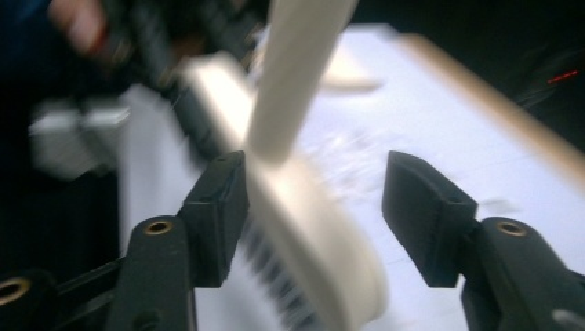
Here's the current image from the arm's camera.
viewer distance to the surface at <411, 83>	21 in
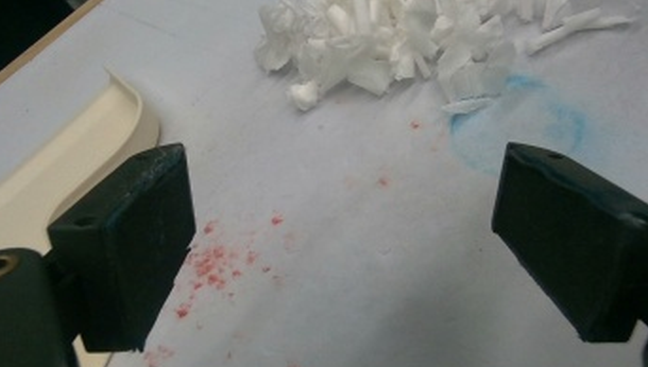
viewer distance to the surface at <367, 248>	6 in
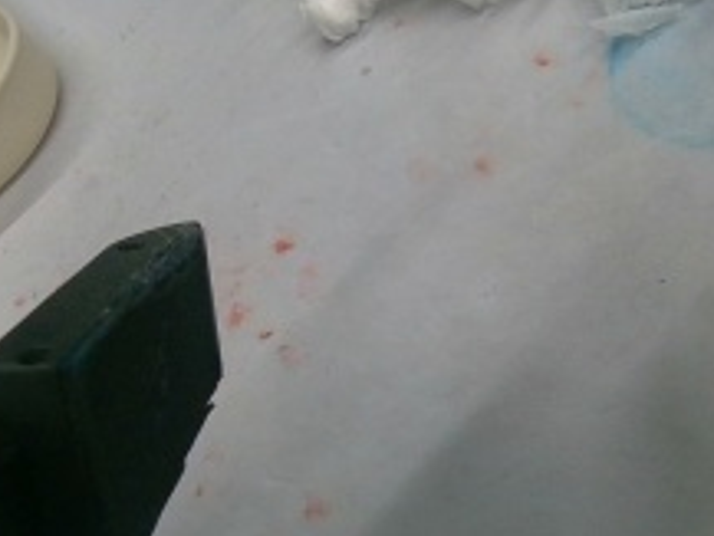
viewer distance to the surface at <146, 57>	8 in
